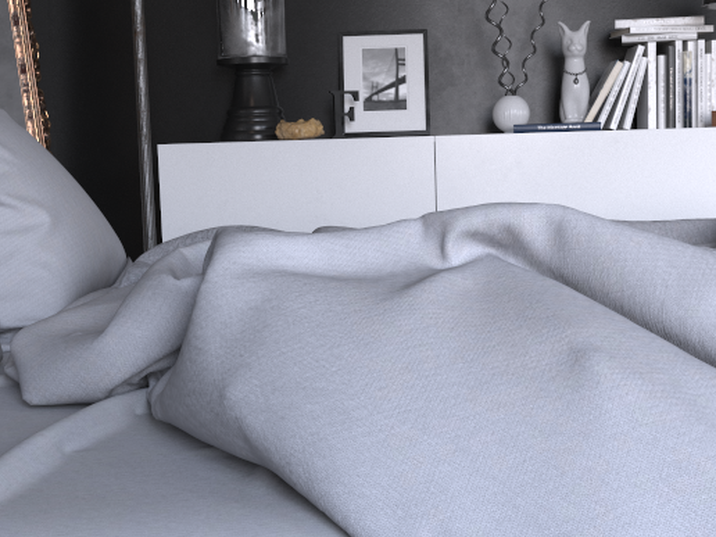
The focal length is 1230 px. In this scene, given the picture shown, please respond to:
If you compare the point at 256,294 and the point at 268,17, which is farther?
the point at 268,17

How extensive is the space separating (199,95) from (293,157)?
0.81 m

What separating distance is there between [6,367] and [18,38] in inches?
106

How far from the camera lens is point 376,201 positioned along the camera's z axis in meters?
4.11

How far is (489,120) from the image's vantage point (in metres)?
4.72

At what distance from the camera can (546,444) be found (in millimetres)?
992

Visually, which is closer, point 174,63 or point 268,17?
point 268,17

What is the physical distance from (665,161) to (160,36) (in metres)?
1.97

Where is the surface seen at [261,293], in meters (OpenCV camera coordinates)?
(-0.09, 0.02, 1.19)

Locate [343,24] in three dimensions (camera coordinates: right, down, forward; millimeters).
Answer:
(-55, -932, 4701)

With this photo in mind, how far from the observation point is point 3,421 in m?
1.41

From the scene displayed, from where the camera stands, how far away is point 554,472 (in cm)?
97

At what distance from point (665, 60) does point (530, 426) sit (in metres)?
3.57

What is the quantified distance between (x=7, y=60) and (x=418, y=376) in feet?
10.4

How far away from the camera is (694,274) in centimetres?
117

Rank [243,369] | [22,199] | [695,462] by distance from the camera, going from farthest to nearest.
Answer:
[22,199] → [243,369] → [695,462]

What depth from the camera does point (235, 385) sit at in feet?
3.63

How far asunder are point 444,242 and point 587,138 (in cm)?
283

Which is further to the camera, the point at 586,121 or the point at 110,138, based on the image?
the point at 110,138

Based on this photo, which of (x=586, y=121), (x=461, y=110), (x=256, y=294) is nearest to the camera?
(x=256, y=294)

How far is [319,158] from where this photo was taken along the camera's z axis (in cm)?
411

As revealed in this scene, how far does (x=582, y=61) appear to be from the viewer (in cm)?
437

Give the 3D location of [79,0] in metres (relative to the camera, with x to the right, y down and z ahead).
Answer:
(-1.06, -1.03, 4.74)
